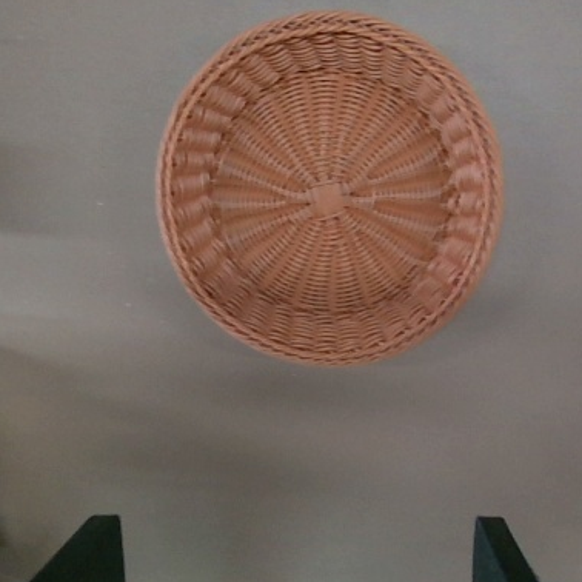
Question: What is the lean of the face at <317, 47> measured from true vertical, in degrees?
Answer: 28

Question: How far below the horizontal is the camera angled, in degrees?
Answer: 76

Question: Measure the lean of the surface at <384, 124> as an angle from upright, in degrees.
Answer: 87

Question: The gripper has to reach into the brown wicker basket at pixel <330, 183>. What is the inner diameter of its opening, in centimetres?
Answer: 27.6

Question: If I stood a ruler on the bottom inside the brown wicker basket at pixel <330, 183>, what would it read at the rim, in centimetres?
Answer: 4.8

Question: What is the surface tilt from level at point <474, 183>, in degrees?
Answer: 63

